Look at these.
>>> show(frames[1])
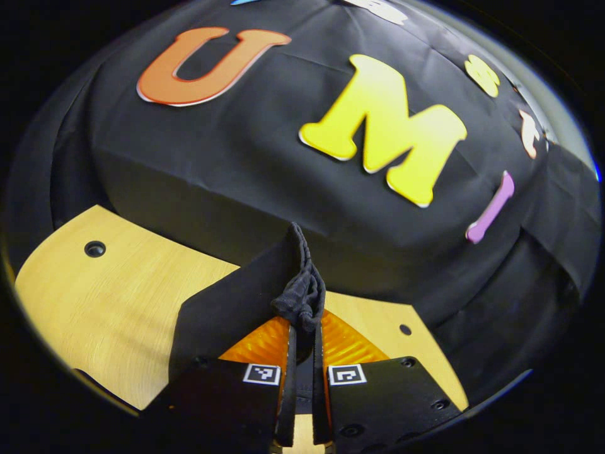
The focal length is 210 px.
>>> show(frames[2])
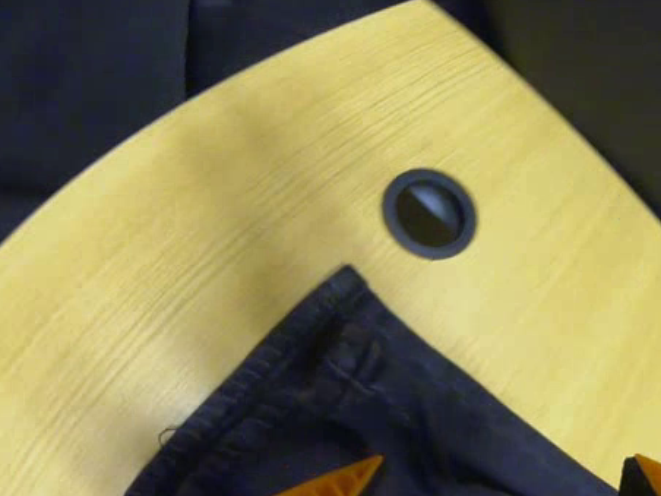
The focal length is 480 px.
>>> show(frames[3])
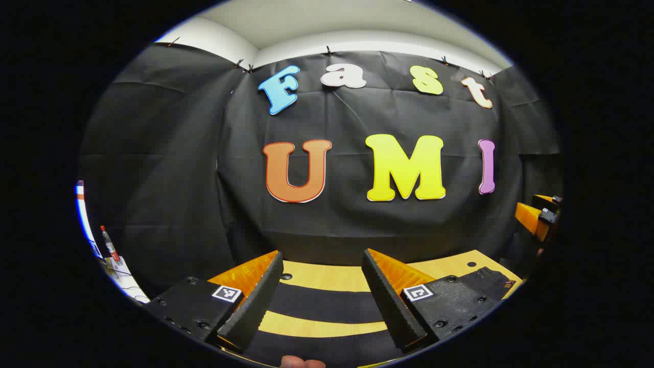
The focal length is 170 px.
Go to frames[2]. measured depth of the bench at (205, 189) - 9.1 in.
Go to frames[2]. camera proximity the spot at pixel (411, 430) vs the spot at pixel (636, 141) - The spot at pixel (411, 430).
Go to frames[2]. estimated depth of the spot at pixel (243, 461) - 7.0 in.
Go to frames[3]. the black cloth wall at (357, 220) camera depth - 25.0 in.
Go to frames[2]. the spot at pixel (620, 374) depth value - 9.4 in.
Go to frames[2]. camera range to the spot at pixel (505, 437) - 7.9 in.
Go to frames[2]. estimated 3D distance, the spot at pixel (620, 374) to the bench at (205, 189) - 10.7 in.
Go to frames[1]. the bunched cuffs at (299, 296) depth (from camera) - 4.8 in.
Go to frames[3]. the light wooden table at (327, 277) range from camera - 21.5 in.
